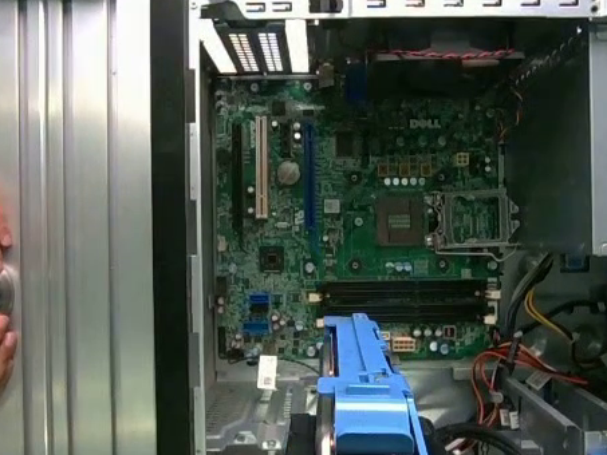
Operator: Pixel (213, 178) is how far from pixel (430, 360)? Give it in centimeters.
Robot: about 25 cm
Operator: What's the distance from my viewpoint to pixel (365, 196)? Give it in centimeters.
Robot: about 45 cm
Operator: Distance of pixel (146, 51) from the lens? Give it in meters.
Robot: about 0.48 m
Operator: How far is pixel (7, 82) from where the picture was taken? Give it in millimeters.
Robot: about 482 mm
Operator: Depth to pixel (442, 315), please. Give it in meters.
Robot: about 0.44 m
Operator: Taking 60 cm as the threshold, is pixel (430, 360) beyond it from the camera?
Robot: nope
